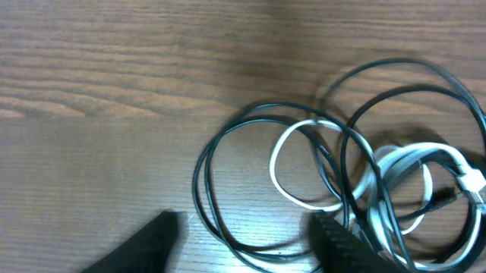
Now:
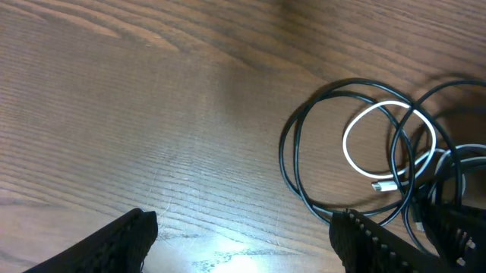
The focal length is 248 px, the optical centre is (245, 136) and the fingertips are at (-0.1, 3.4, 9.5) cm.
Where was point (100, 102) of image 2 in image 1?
[15, 186]
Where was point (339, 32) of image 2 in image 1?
[245, 55]
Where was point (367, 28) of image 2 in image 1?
[275, 44]
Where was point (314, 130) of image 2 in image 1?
[232, 164]
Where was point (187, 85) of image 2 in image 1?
[100, 148]
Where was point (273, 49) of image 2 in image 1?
[180, 90]
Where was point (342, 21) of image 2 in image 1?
[245, 44]
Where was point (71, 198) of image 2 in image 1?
out of view
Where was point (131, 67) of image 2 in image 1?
[41, 143]
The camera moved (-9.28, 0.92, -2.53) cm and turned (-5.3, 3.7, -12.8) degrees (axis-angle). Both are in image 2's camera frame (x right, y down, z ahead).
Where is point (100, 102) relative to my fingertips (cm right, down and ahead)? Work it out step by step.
In image 1: (15, 186)
Lens distortion: small
With the camera's turn undone = (15, 186) rotated by (5.3, -3.7, 12.8) degrees = (-19, 108)
Disparity in x = -19 - 100 = -119 px
Pixels from centre = -19 - 245 = -264 px
Depth = (focal length * move right - pixels from centre * move ahead) / disparity = (248 * (-9.28) - (-264) * (-2.53)) / (-119) = (-2301.44 - 667.92) / (-119) = -2969.36 / (-119) = 25.0 cm
Right of the camera: about -14.8 cm
Down from the camera: about -3.5 cm
From the fingertips = (right, down, depth) - fingertips = (-14.8, -3.5, 25.0) - (-0.1, 3.4, 9.5) = (-14.7, -6.9, 15.5) cm
Between the fingers? no
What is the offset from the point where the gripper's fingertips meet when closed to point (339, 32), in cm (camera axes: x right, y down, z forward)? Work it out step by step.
In image 1: (245, 55)
Lens distortion: small
With the camera's turn undone = (245, 55) rotated by (5.3, -3.7, 12.8) degrees = (250, 29)
Disparity in x = 250 - 339 = -89 px
Pixels from centre = 250 - 245 = 5 px
Depth = (focal length * move right - pixels from centre * move ahead) / disparity = (248 * (-9.28) - 5 * (-2.53)) / (-89) = (-2301.44 - (-12.65)) / (-89) = -2288.79 / (-89) = 25.7 cm
Right of the camera: about 9.9 cm
Down from the camera: about -11.0 cm
From the fingertips = (right, down, depth) - fingertips = (9.9, -11.0, 25.7) - (-0.1, 3.4, 9.5) = (10.0, -14.4, 16.2) cm
Between the fingers? no
